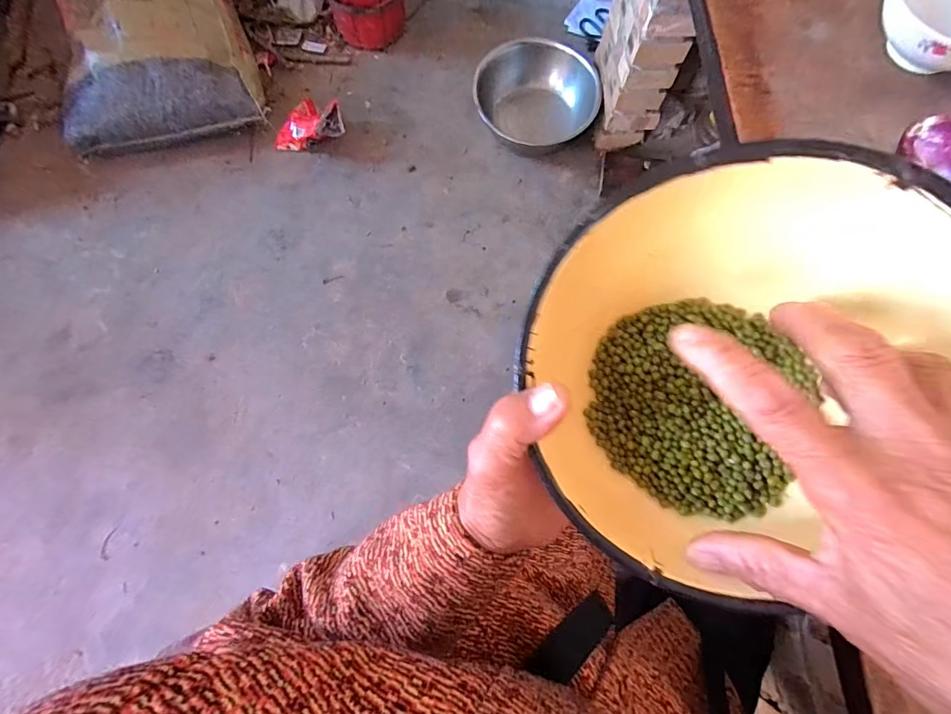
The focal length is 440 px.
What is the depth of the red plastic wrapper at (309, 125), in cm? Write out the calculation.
Edge pixels: (274, 142), (342, 116)
Real size ≈ 19.2 cm
Size in pixels = √((342 - 274)² + (142 - 116)²) = 73 px
Distance from the camera = focal length · real size / size in pixels = 440 · 19.2 / 73 = 115.7 cm
